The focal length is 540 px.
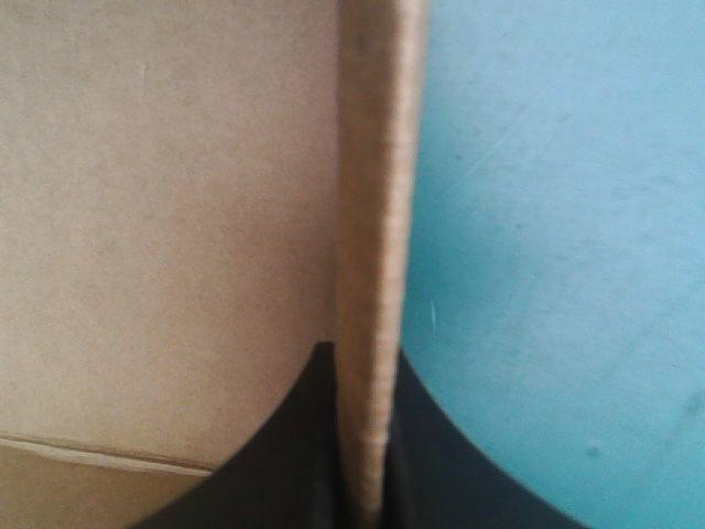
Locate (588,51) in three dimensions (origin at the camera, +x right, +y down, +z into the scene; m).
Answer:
(0.071, -0.056, 0.165)

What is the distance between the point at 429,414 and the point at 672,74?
0.14m

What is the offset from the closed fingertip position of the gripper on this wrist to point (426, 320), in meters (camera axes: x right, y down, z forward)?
(0.025, -0.003, 0.070)

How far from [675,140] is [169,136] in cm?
15.8

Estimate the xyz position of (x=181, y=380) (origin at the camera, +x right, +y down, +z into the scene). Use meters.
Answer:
(-0.060, 0.050, 0.192)

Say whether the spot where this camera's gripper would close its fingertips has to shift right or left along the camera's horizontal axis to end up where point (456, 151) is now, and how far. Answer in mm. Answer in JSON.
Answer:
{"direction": "right", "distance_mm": 33}

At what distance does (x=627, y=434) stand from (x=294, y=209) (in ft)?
0.46

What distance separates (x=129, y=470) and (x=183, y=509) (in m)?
0.16

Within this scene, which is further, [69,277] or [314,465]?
[69,277]

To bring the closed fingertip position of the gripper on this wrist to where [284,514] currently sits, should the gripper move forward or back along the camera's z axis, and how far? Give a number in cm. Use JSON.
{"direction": "back", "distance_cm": 6.1}

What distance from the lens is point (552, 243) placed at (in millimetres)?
181

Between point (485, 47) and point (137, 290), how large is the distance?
0.14m

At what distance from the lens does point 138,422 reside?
197 mm

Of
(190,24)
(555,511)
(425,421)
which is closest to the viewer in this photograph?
(555,511)

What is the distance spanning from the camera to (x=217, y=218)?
7.02 inches

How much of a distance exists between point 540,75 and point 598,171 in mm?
36

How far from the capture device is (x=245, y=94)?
0.554 ft

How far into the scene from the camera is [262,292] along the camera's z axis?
0.597 feet

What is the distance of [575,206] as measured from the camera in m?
0.18

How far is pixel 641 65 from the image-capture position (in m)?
0.16

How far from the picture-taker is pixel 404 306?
191 millimetres

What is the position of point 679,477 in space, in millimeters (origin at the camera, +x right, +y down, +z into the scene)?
(115, 84, 193)

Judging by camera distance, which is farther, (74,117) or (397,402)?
(74,117)

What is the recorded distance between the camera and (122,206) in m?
0.18

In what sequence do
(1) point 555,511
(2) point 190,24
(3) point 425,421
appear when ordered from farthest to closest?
(2) point 190,24 → (3) point 425,421 → (1) point 555,511

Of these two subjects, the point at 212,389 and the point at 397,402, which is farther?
the point at 212,389

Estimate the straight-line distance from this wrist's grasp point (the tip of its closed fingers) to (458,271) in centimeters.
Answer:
7.7
